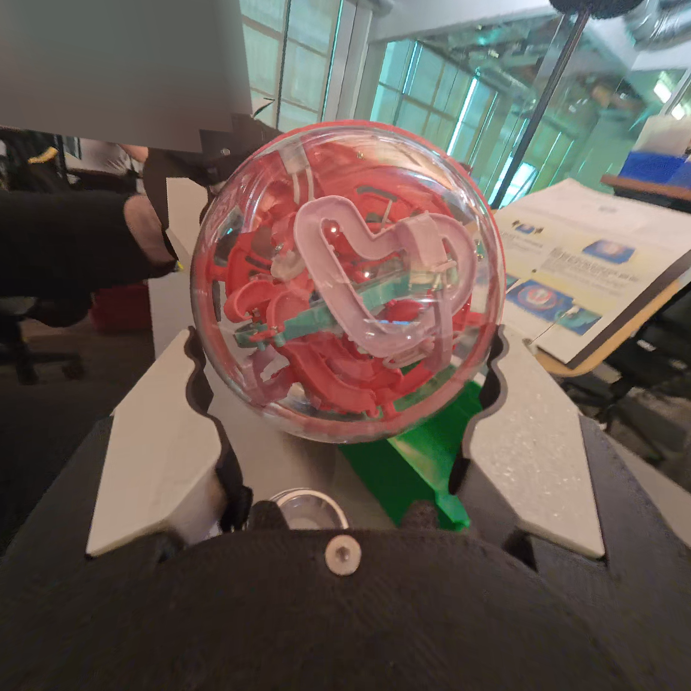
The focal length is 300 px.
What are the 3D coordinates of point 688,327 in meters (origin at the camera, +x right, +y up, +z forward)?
(1.897, 0.101, 1.659)

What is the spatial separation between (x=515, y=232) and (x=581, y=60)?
4560mm

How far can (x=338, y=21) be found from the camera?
433.5 centimetres

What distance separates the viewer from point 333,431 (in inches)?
4.91

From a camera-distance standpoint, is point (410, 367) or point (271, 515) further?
point (410, 367)

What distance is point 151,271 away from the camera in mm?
340

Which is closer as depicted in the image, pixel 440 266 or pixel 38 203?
pixel 440 266

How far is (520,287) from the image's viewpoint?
1.641 ft

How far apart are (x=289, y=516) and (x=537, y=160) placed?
18.980 ft

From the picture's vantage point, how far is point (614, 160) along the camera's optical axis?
3694mm

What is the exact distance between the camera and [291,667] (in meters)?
0.039

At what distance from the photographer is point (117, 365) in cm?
134.9

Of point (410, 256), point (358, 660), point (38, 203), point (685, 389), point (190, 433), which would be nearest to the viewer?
point (358, 660)

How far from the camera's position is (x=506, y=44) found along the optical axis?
4018mm

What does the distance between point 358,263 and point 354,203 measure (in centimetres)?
2.4

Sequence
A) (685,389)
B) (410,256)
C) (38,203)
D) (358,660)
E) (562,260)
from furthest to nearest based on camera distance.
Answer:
(685,389) → (562,260) → (38,203) → (410,256) → (358,660)

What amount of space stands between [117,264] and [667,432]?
3.074 metres

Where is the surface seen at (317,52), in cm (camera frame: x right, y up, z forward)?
(-40.4, 430.0, 444.8)

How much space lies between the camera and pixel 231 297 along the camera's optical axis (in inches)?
4.65

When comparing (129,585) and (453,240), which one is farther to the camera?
(453,240)

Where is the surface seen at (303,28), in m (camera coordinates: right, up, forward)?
(-0.577, 4.423, 4.230)

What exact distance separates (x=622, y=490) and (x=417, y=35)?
17.452ft

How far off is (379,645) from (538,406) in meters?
0.070
